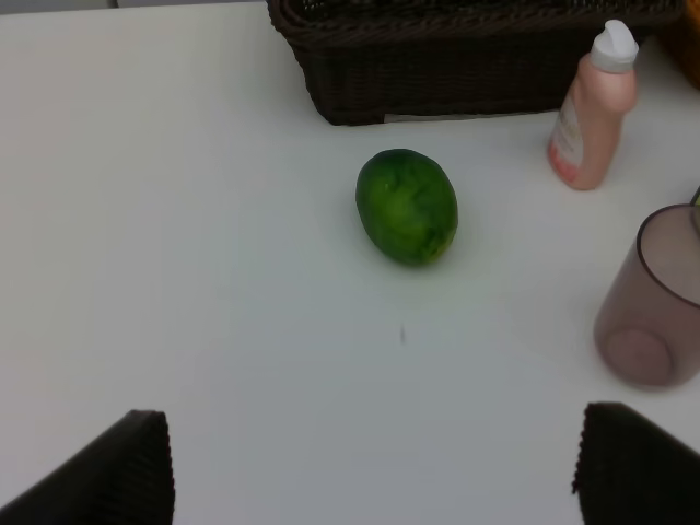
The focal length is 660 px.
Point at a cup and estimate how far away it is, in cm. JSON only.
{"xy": [654, 300], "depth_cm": 33.5}
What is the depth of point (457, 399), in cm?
39.5
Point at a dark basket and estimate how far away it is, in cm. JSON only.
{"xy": [459, 66], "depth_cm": 48.6}
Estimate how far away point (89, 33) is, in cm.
61.1
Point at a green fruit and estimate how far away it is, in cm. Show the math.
Position in the image: (408, 206)
Opposite edges: (380, 152), (435, 260)
Size in the image = √((435 - 380)² + (260 - 152)²) = 121 px
Physical size ≈ 8.3 cm
Depth = focal length · physical size / size in the image = 660 · 8.3 / 121 = 45.3 cm
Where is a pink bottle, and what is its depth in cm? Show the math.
Position in the image: (591, 115)
Opposite edges: (566, 184), (628, 29)
Size in the image = √((628 - 566)² + (184 - 29)²) = 167 px
Physical size ≈ 11.6 cm
Depth = focal length · physical size / size in the image = 660 · 11.6 / 167 = 45.8 cm
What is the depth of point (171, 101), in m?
0.556
